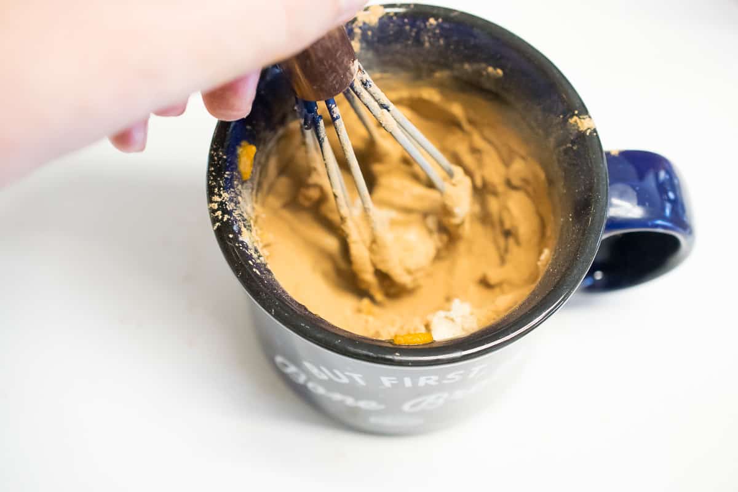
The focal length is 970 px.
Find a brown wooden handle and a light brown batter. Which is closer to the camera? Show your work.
Brown wooden handle: pixel (322, 67), depth ~ 20.7 cm
Light brown batter: pixel (414, 221), depth ~ 26.6 cm
Depths: 20.7 < 26.6
Closer: brown wooden handle
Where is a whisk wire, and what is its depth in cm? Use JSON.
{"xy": [402, 121], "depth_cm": 24.0}
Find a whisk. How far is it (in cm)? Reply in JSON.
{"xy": [358, 89], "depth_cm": 22.7}
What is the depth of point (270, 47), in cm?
17.0
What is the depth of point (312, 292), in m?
0.248
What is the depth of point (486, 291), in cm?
25.3
